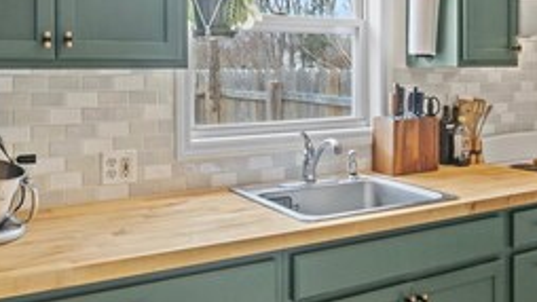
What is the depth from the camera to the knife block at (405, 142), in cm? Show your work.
Edge pixels: (371, 143), (439, 143)
Actual span parallel to the image plane ~ 30.0 cm
Apparent span = 439 - 371 = 68 px
Focal length ~ 630 px
Distance from the camera = focal length * actual span / apparent span = 630 * 30.0 / 68 = 277.9 cm
